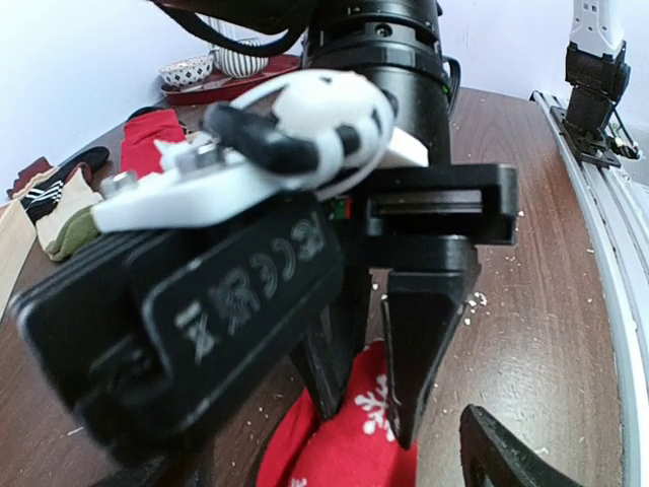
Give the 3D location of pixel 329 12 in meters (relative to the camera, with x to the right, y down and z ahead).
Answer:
(-0.002, -0.086, 0.101)

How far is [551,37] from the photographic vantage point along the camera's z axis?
0.472m

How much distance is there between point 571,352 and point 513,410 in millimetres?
57

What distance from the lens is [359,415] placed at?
11.4cm

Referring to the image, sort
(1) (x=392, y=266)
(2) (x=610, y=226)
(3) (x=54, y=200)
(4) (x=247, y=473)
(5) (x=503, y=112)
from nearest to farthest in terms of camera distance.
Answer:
1. (1) (x=392, y=266)
2. (4) (x=247, y=473)
3. (2) (x=610, y=226)
4. (3) (x=54, y=200)
5. (5) (x=503, y=112)

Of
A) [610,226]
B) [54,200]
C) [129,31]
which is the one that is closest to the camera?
[610,226]

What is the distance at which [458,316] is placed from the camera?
0.092 meters

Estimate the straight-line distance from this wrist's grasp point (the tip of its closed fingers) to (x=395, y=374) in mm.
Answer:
25

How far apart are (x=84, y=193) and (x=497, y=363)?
0.415 m

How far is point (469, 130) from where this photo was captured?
38.8cm

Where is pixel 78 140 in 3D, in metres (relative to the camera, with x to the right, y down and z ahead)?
(-0.443, -0.196, 0.456)

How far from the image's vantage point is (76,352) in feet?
0.100

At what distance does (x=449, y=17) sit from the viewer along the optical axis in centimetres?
51.3

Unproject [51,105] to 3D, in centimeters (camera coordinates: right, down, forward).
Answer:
(-46.0, -24.2, 38.7)

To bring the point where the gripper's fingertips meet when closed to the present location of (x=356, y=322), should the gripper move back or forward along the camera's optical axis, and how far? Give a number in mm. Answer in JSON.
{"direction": "forward", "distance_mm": 55}

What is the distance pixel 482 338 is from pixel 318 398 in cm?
10.7

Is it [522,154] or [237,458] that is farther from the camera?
[522,154]

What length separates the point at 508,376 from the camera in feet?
0.523

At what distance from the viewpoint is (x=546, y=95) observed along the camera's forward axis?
0.539m

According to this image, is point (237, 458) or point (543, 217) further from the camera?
point (543, 217)

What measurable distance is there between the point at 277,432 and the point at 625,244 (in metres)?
0.309

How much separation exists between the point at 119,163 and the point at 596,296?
1.725ft

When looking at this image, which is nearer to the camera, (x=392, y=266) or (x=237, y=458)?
(x=392, y=266)

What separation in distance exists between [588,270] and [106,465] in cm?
33.6

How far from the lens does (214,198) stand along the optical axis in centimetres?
3.8

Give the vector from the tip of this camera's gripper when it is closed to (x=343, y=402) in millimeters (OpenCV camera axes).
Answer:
(3, 7, 33)

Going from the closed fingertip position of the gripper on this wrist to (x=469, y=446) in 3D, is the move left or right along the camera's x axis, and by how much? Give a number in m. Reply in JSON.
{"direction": "right", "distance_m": 0.035}
